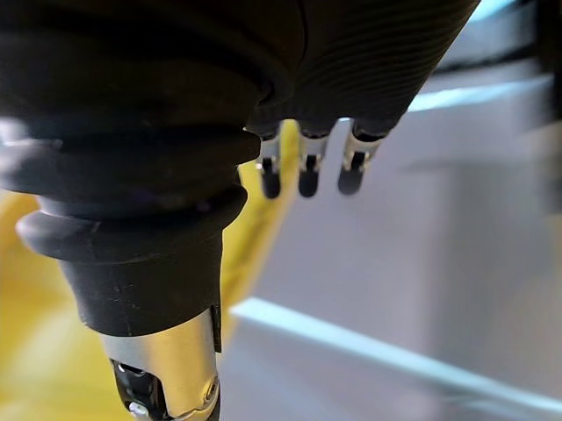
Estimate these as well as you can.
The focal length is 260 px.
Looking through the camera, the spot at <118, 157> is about 4.7 centimeters away.
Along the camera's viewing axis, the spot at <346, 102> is 8.4 centimeters out.
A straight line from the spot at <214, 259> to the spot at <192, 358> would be 3.4 centimeters long.
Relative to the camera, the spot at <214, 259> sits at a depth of 7.5 centimeters.
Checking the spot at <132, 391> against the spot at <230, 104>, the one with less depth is the spot at <230, 104>.
